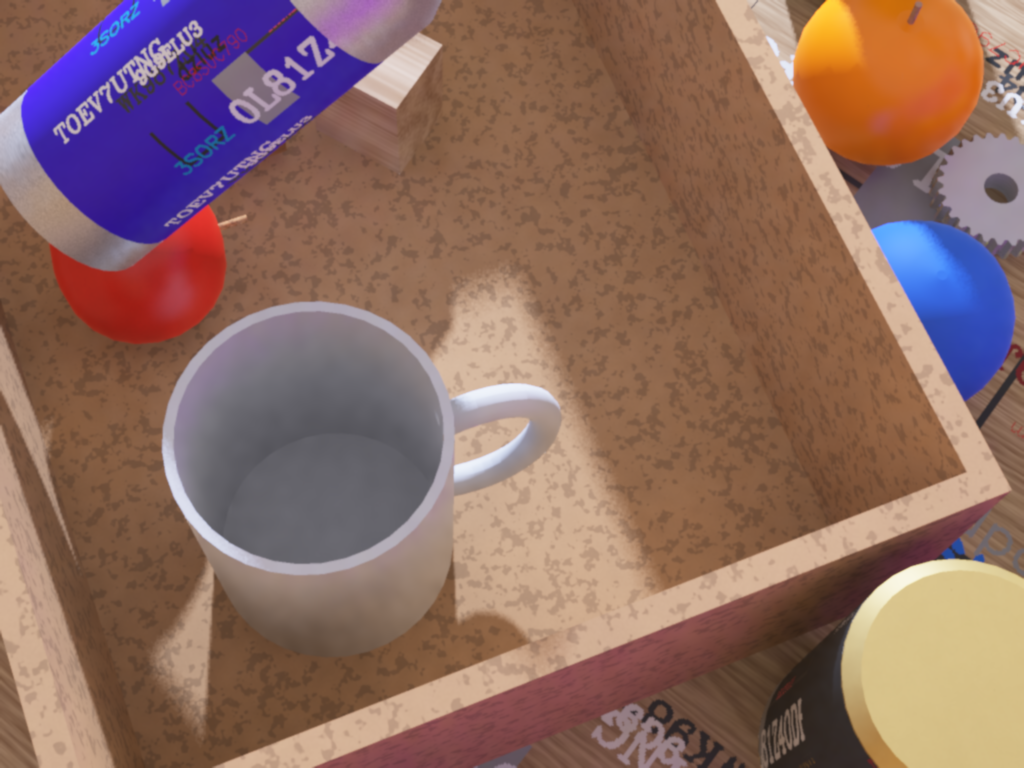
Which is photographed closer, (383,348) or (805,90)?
(383,348)

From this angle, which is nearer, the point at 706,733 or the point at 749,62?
the point at 749,62

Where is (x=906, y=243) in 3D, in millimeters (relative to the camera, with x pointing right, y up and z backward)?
(130, 46, -504)

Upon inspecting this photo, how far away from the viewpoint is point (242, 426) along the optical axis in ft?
1.603

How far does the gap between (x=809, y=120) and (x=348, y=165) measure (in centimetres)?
19.2

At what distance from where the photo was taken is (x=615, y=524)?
52.6 centimetres

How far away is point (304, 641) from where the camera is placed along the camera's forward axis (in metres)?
0.486

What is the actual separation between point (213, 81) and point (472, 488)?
15.9cm

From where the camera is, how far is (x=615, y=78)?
0.587m

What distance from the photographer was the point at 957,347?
495 mm

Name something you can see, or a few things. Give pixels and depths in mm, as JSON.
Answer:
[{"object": "mug", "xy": [332, 471], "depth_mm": 525}]

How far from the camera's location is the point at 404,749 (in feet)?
1.339

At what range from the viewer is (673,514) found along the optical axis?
0.528 metres

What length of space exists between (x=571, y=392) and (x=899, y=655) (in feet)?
0.601

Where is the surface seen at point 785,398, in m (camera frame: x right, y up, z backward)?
(0.094, -0.005, -0.529)

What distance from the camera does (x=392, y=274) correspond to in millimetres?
558

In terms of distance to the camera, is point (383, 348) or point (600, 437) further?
point (600, 437)

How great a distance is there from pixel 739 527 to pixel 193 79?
239 millimetres
